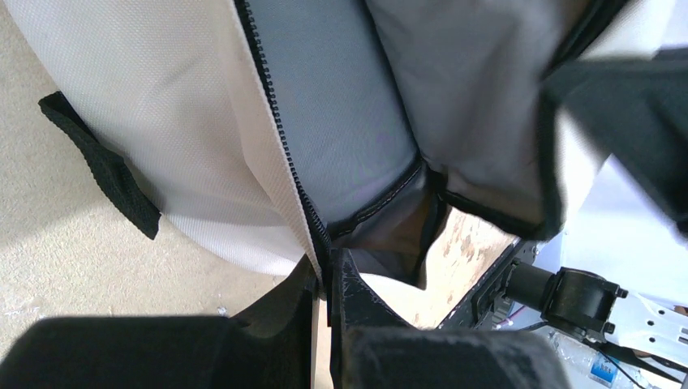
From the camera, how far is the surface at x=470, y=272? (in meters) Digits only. 0.481
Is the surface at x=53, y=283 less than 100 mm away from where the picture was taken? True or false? false
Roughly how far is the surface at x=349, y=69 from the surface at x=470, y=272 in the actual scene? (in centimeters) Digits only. 36.4
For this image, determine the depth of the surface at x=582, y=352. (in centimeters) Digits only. 77.6
